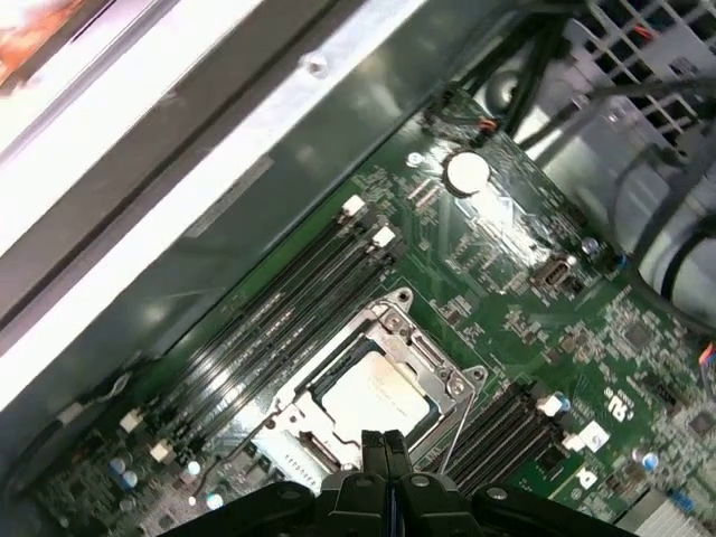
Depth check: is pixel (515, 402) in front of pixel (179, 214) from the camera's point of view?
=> nope
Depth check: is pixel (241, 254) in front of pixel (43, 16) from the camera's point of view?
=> yep
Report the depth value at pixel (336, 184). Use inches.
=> 8.6 in
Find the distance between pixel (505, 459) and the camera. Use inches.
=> 8.8 in
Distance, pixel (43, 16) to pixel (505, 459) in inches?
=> 13.1 in
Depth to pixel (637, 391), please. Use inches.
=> 9.0 in
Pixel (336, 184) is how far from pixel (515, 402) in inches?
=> 5.5 in
